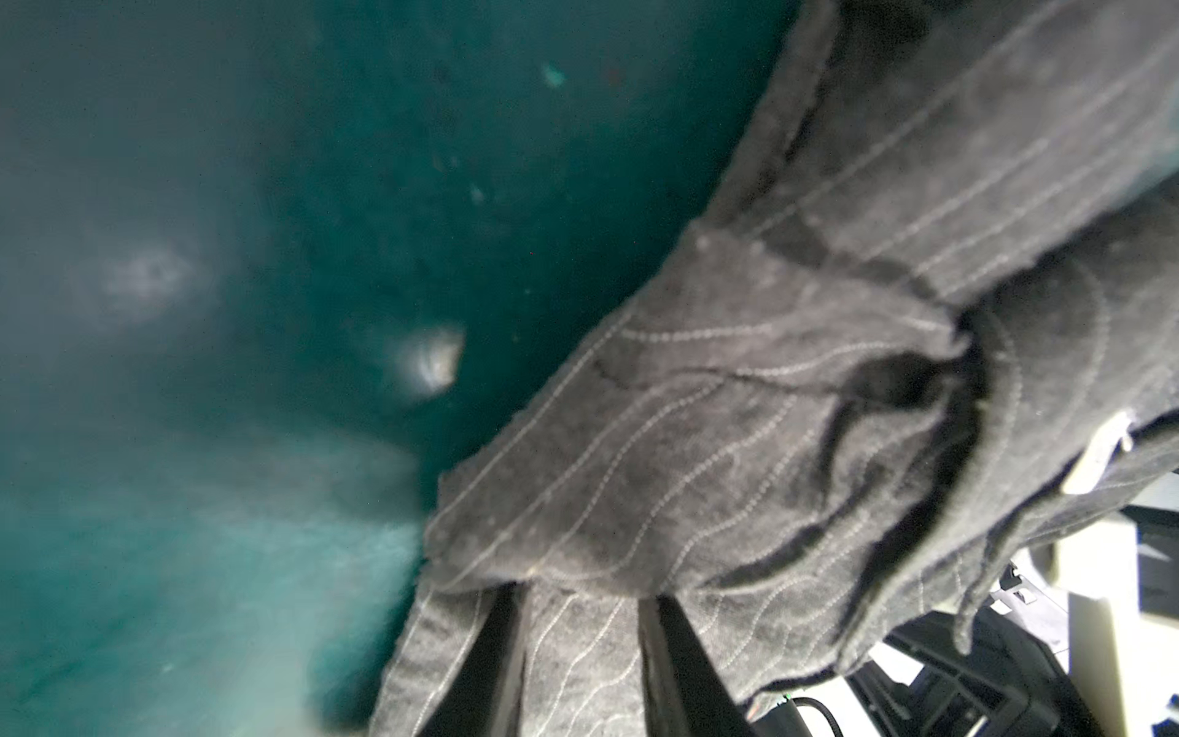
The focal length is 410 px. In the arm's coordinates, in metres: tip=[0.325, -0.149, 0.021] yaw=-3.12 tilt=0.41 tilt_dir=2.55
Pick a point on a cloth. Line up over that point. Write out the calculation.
Cloth: at (800, 443)
Where the gripper would land: (580, 597)
Offset right in the image ≈ 0.034 m
Offset up in the image ≈ 0.046 m
Image right, in the arm's axes = (cos(yaw), sin(yaw)) = (cos(-3.12), sin(-3.12)) = (-1.000, -0.022)
Image up, in the arm's axes = (-sin(yaw), cos(yaw)) = (0.022, -1.000)
Move = offset right * image right + offset up * image up = 0.034 * (-1.000, -0.022) + 0.046 * (0.022, -1.000) = (-0.033, -0.047) m
Target = tip + move = (0.325, -0.149) + (-0.033, -0.047) = (0.292, -0.196) m
Length of the move = sqrt((-0.033)^2 + (-0.047)^2) = 0.057 m
Lined up before moving (within 0.02 m)? 0.057 >= 0.02, so no
